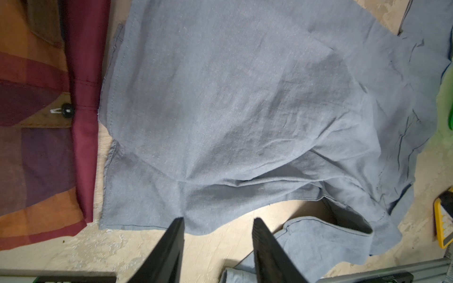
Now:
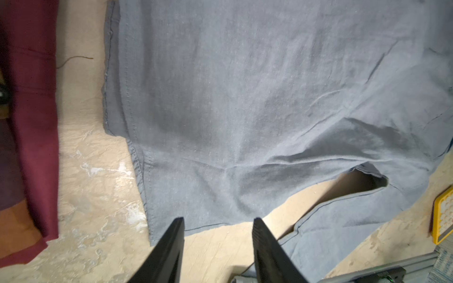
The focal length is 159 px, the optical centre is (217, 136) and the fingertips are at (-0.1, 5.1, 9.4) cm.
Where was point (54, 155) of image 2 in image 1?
[94, 154]
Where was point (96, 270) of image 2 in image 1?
[119, 252]
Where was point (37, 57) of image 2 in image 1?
[91, 85]
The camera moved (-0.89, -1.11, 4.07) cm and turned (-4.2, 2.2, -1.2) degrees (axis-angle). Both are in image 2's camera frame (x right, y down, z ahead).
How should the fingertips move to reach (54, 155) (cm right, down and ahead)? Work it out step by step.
Same point in image 1: (94, 154)
Lens distortion: small
Without the rotation = (94, 154) rotated by (4.2, -2.2, 1.2) degrees = (84, 140)
Shift in x = 84 − 54 = 30 px
Pixels from centre = 84 − 217 = -133 px
Depth = (focal length × move right − pixels from centre × move ahead) ÷ shift = (159 × (-0.89) − (-133) × 4.07) ÷ 30 = (-141.51 − (-541.31)) ÷ 30 = 399.8 ÷ 30 = 13.3 cm
Right of the camera = (x − centre x) × depth ÷ focal length = (54 − 217) × 13.3 ÷ 159 = -13.6 cm
Down from the camera = (y − centre y) × depth ÷ focal length = (155 − 136) × 13.3 ÷ 159 = 1.6 cm
From the fingertips = (right, down, depth) − fingertips = (-13.6, 1.6, 13.3) − (-0.1, 5.1, 9.4) = (-13.5, -3.5, 3.9) cm
Between the fingers? no
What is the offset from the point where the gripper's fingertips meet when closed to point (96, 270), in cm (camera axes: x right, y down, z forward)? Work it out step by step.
Same point in image 1: (119, 252)
Lens distortion: small
Without the rotation = (119, 252) rotated by (4.2, -2.2, 1.2) degrees = (113, 235)
Shift in y = 235 − 270 = -35 px
Pixels from centre = 235 − 136 = 99 px
Depth = (focal length × move down − pixels from centre × move ahead) ÷ shift = (159 × (-1.11) − 99 × 4.07) ÷ (-35) = (-176.49 − 402.93) ÷ (-35) = -579.42 ÷ (-35) = 16.6 cm
Right of the camera ≈ -12.7 cm
Down from the camera ≈ 13.2 cm
From the fingertips = (right, down, depth) − fingertips = (-12.7, 13.2, 16.6) − (-0.1, 5.1, 9.4) = (-12.6, 8.1, 7.2) cm
Between the fingers? no
